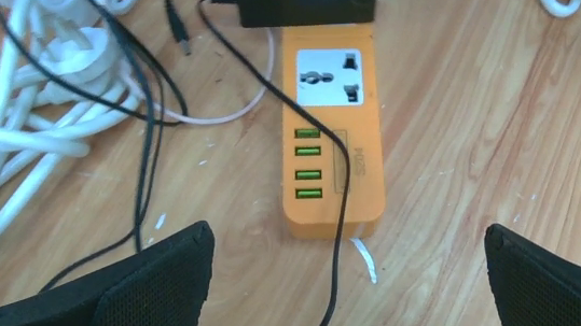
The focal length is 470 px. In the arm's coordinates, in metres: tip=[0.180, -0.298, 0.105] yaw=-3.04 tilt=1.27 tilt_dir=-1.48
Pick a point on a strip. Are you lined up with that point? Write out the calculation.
Strip: at (331, 157)
Spot straight below the gripper: (345, 282)
Offset right in the picture: about -0.009 m
Offset up in the picture: about 0.054 m
Picture right, in the arm's axes = (cos(yaw), sin(yaw)) = (cos(-3.04), sin(-3.04)) = (-0.995, -0.101)
Picture up, in the arm's axes = (-sin(yaw), cos(yaw)) = (0.101, -0.995)
Move = offset right * picture right + offset up * picture up = -0.009 * (-0.995, -0.101) + 0.054 * (0.101, -0.995) = (0.014, -0.053) m
New position = tip + move = (0.180, -0.298) + (0.014, -0.053) = (0.194, -0.351) m
Length of the move = sqrt(0.014^2 + (-0.053)^2) = 0.055 m
Lined up (within 0.02 m)? 0.055 >= 0.02, so no
